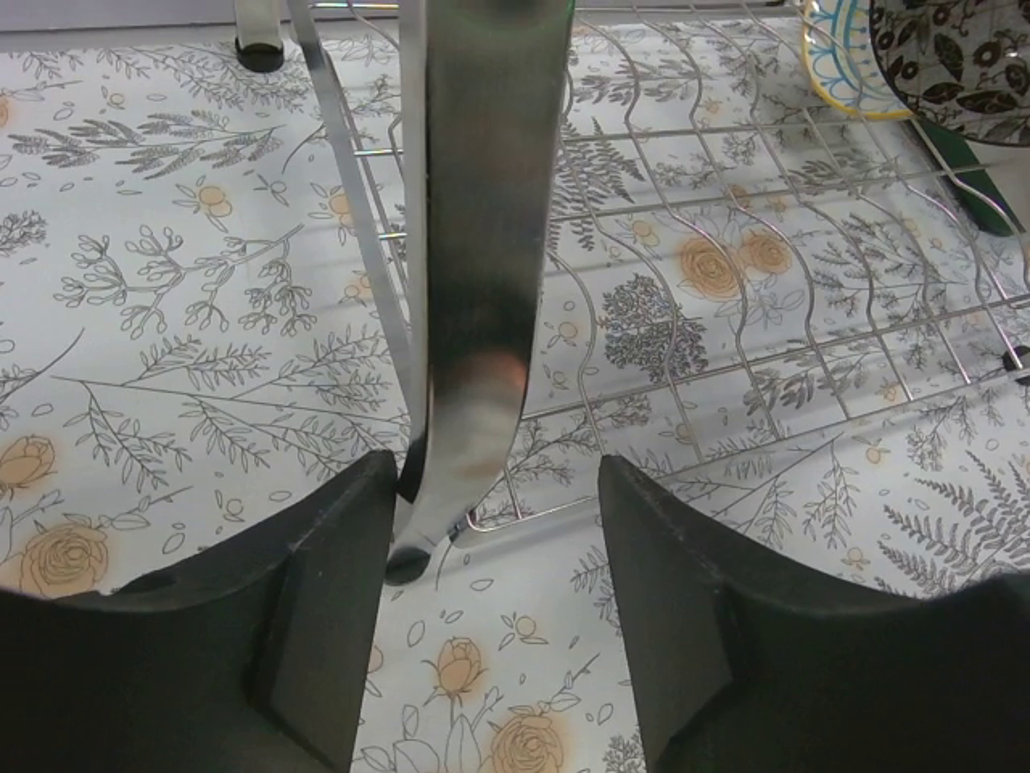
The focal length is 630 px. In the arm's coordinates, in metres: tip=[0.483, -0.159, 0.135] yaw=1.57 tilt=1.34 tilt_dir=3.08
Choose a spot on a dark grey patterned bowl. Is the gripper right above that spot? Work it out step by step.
Dark grey patterned bowl: pixel (953, 57)
Going straight down, the gripper lands at: (425, 558)
Gap right in the image ≈ 0.199 m
Gap up in the image ≈ 0.201 m
Image right, in the arm's axes = (cos(yaw), sin(yaw)) = (cos(1.57), sin(1.57)) = (0.001, 1.000)
Image up, in the arm's axes = (-sin(yaw), cos(yaw)) = (-1.000, 0.001)
Move = gap right × image right + gap up × image up = 0.199 × (0.001, 1.000) + 0.201 × (-1.000, 0.001) = (-0.201, 0.199) m
New position = tip + move = (0.483, -0.159) + (-0.201, 0.199) = (0.282, 0.040) m
Length of the move = √((-0.201)² + 0.199²) = 0.283 m
Lined up (within 0.02 m)? 0.283 ≥ 0.02, so no
